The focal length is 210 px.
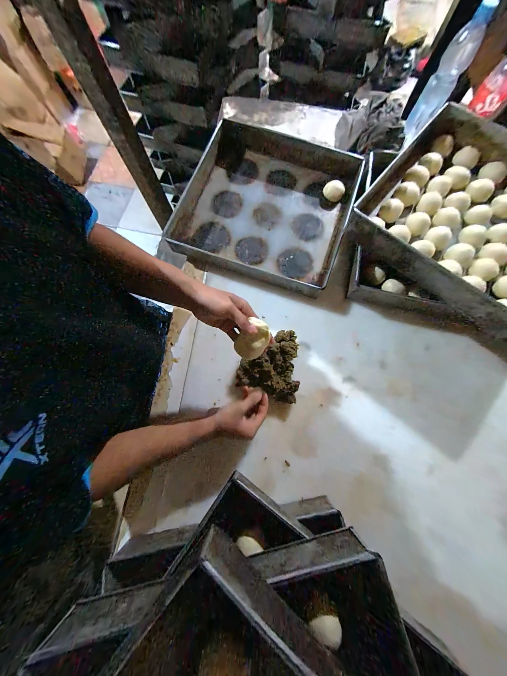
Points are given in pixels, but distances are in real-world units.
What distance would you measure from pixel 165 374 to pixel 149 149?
1334 millimetres

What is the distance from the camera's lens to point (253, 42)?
1.162m

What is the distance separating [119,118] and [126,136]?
0.064 meters

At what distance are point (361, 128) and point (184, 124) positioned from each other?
85.3 centimetres

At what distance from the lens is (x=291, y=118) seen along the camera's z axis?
26.66 inches

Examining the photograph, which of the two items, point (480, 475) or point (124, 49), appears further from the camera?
point (124, 49)

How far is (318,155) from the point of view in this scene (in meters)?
0.592

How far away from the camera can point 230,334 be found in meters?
0.399

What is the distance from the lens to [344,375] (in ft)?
1.629

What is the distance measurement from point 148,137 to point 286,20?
2.930 ft

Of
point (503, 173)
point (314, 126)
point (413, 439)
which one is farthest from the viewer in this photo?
point (314, 126)

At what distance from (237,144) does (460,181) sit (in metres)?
0.597

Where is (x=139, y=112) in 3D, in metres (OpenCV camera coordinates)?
(-0.533, -1.051, 0.993)

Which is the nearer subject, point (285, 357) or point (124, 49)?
point (285, 357)

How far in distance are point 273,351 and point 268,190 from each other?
477mm

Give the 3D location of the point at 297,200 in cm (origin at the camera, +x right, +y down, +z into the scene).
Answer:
(12.5, -39.3, 60.8)

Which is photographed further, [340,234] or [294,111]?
[294,111]

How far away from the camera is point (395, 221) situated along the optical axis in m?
0.507

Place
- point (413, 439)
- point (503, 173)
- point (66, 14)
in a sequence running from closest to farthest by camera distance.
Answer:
point (413, 439) → point (503, 173) → point (66, 14)

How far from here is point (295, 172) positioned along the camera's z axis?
0.635 m

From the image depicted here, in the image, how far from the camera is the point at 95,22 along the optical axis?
29.97 inches

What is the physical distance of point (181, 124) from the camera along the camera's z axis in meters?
0.996

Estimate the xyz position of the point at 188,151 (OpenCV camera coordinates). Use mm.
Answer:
(-338, -975, 1115)
